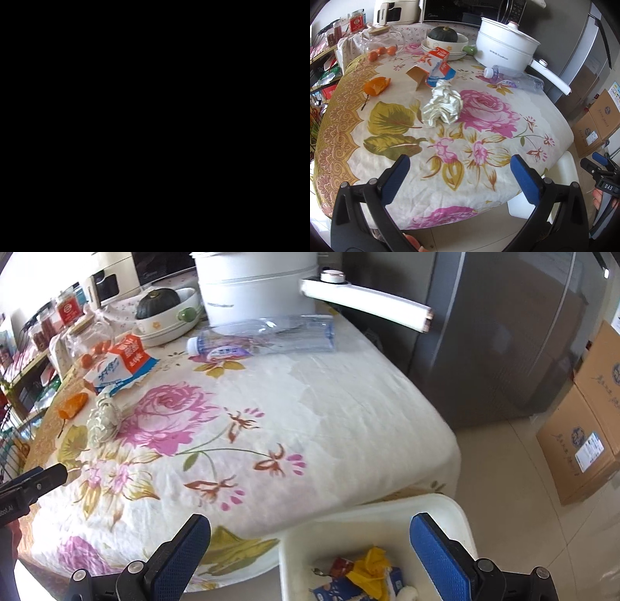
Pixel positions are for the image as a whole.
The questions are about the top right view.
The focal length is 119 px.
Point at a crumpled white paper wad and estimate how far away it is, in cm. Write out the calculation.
Pixel: (444, 106)
Opposite edges: (432, 127), (452, 90)
Apparent span = sqrt((452 - 432)**2 + (127 - 90)**2) = 42 px
Real span ~ 7.7 cm
Depth = focal length * real span / apparent span = 119 * 7.7 / 42 = 21.8 cm
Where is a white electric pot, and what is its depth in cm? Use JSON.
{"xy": [506, 50], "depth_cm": 29.7}
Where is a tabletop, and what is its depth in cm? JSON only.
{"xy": [532, 124], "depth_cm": 26.9}
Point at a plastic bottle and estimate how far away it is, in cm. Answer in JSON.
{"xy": [513, 78], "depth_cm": 31.3}
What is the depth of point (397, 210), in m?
0.117
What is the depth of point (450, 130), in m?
0.218
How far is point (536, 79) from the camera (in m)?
0.333
